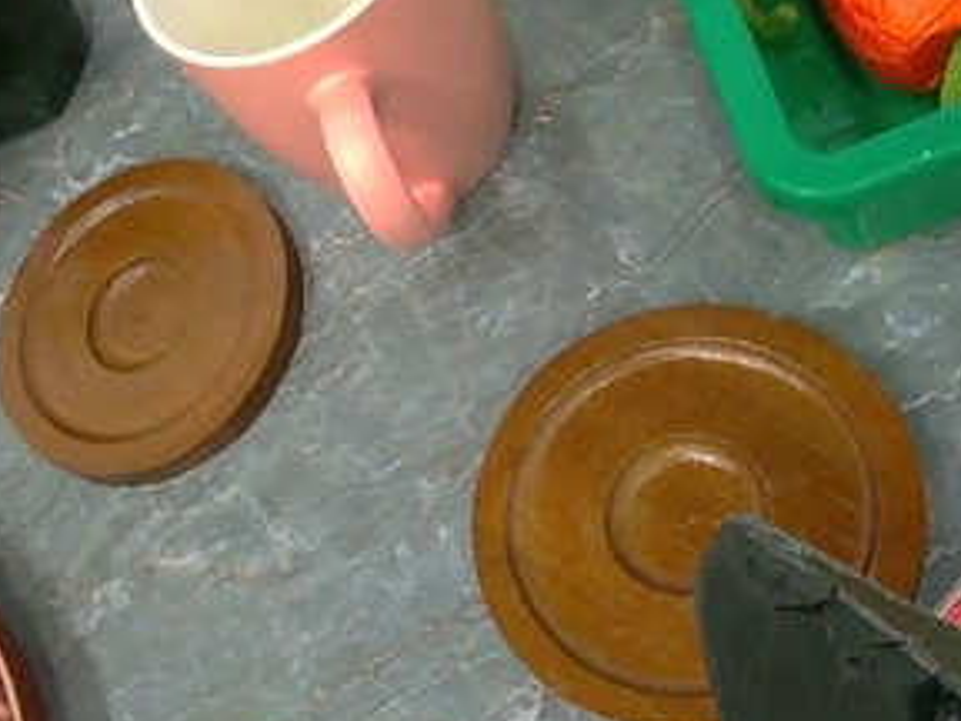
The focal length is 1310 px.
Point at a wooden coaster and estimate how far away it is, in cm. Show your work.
Position in the image: (675, 422)
Edges: (508, 641), (866, 374)
Size in pixels = √((866 − 508)² + (641 − 374)²) = 447 px
Real size ≈ 10.8 cm
Distance = focal length × real size / size in pixels = 1310 × 10.8 / 447 = 31.7 cm
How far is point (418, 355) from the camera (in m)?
0.380
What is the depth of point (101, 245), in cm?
43.5
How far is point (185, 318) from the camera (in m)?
0.411
